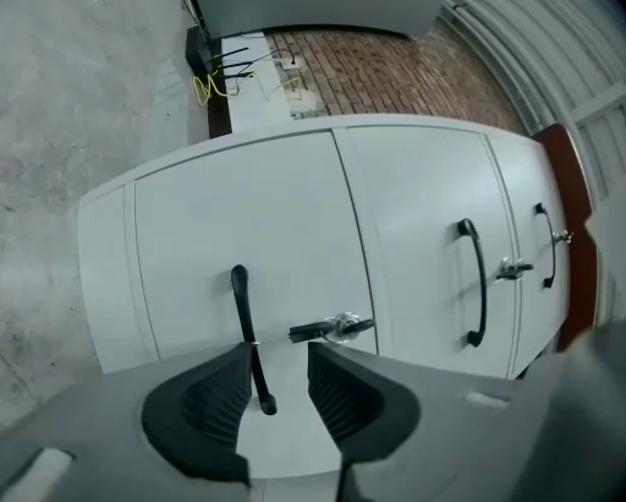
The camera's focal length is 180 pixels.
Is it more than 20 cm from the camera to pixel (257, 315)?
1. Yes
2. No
2. No
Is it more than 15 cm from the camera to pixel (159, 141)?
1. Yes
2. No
1. Yes
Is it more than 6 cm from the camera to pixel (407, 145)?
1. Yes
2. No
1. Yes
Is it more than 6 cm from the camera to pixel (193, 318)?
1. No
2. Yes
2. Yes
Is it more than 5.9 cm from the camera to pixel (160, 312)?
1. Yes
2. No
1. Yes
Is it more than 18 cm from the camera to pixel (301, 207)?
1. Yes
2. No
2. No
